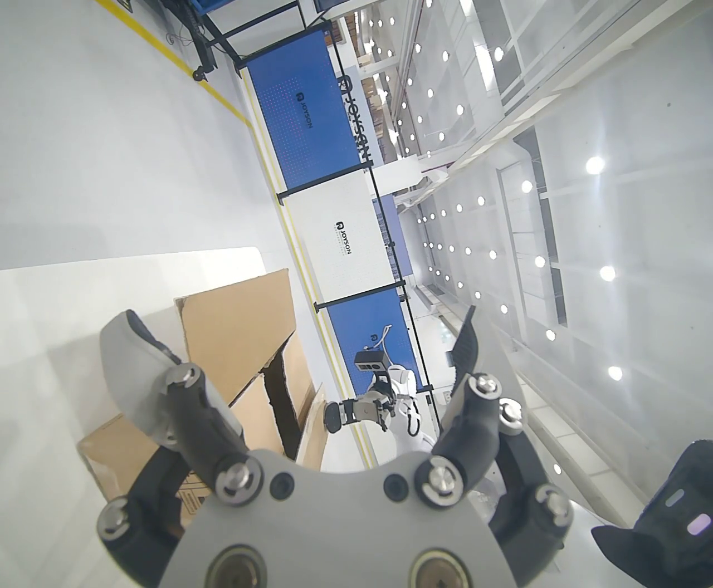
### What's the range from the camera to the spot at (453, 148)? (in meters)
around 5.32 meters

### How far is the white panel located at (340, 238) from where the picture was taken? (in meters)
around 3.09 meters

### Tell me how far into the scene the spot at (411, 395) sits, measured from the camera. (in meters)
around 0.63 meters

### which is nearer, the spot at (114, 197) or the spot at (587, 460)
the spot at (114, 197)

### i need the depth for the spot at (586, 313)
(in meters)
around 4.26 meters

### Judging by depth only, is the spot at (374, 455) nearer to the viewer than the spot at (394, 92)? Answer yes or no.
yes

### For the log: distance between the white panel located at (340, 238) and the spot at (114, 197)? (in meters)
around 2.23 meters

